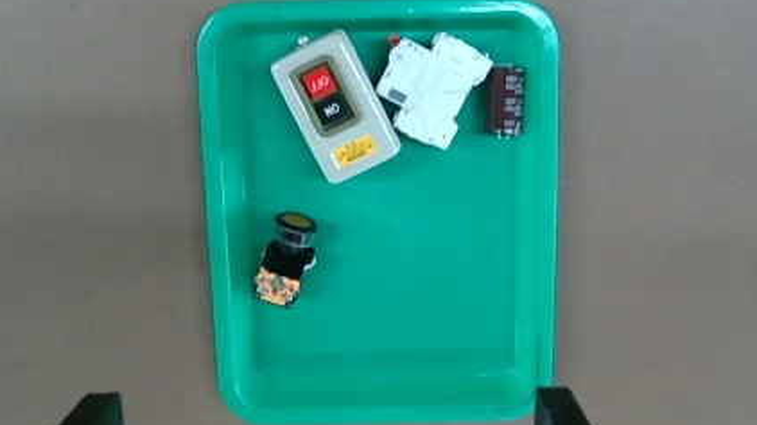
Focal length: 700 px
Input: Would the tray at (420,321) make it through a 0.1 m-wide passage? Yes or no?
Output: no
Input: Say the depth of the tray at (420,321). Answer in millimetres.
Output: 568 mm
